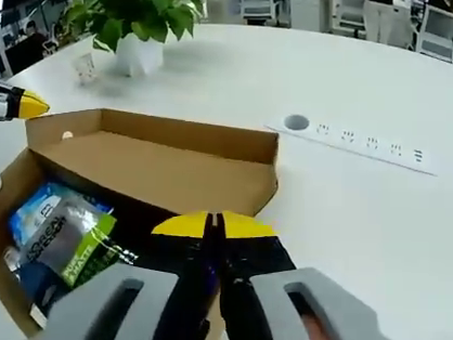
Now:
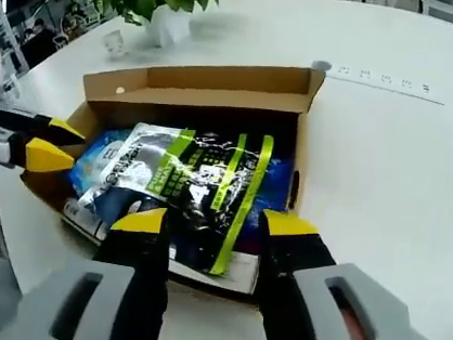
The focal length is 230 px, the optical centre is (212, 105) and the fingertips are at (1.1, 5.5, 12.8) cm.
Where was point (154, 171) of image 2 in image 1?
[72, 254]
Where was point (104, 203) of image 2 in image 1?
[27, 274]
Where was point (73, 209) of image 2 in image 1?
[12, 260]
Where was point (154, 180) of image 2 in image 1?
[70, 265]
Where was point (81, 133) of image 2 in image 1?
[15, 188]
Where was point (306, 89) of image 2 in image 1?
[272, 157]
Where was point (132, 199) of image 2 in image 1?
[48, 282]
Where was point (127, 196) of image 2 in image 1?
[47, 274]
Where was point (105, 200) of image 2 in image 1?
[28, 272]
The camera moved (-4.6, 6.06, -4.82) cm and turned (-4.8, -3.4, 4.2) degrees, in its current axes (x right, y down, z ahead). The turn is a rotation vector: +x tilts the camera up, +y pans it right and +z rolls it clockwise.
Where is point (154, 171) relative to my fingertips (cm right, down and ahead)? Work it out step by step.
In image 1: (72, 254)
Lens distortion: too large to triangulate
Depth by eye ≈ 19.4 cm
Right of the camera ≈ -5.2 cm
Down from the camera ≈ 5.9 cm
Offset = (right, down, depth) − fingertips = (-5.2, 5.9, 19.4) − (1.1, 5.5, 12.8) = (-6.3, 0.4, 6.6) cm
Between the fingers? no
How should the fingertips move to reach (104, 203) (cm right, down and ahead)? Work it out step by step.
In image 1: (27, 274)
Lens distortion: too large to triangulate
Depth by eye ≈ 17.8 cm
Right of the camera ≈ -9.8 cm
Down from the camera ≈ 8.8 cm
Offset = (right, down, depth) − fingertips = (-9.8, 8.8, 17.8) − (1.1, 5.5, 12.8) = (-10.9, 3.3, 5.0) cm
Between the fingers? no
